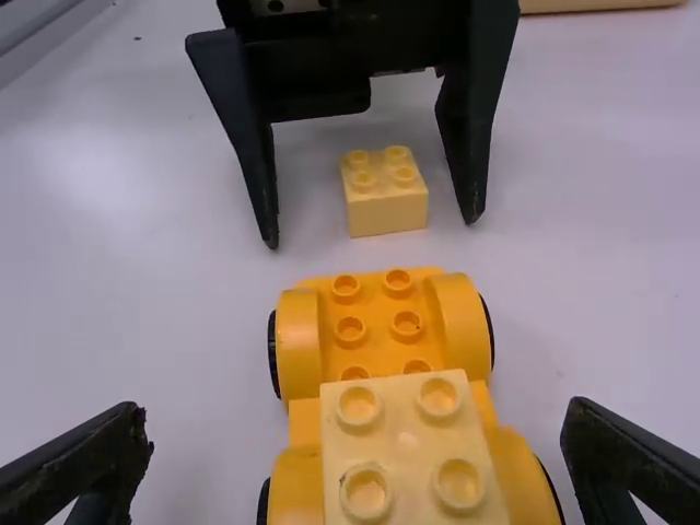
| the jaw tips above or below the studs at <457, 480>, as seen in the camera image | above |
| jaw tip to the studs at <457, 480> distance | 2.7 centimetres |
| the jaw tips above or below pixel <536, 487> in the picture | above |
